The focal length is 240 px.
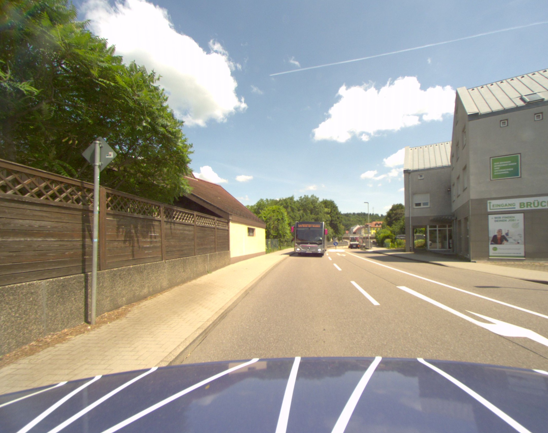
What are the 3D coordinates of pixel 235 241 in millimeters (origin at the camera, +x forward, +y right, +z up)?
(13369, -2014, -1415)

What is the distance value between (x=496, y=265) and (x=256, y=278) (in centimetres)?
1284

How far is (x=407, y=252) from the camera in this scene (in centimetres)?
2330

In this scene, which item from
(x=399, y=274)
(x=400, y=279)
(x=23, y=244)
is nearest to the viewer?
(x=23, y=244)

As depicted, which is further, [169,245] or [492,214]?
[492,214]

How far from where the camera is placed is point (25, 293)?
11.3 ft

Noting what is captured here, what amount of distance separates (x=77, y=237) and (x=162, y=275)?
2.39 metres

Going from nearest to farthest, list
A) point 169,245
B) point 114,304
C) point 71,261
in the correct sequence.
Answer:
point 71,261 → point 114,304 → point 169,245

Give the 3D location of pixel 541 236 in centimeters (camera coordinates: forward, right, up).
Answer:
(1100, 1396, -99)

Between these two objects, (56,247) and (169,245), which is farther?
(169,245)

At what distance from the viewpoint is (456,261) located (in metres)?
14.1

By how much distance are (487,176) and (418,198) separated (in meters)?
11.2

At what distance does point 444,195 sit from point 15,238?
2745cm

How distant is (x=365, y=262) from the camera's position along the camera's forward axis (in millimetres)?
16023

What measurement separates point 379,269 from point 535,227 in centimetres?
841

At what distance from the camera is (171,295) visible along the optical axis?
651 cm

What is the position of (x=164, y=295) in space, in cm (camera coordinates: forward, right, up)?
(638, -281, -208)

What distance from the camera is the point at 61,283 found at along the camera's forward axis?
391 cm

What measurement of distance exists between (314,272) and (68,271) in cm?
912

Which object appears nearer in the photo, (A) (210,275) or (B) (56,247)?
(B) (56,247)

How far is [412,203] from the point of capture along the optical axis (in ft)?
77.2

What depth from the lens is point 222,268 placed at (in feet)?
36.5

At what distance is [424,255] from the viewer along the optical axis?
19.8 meters
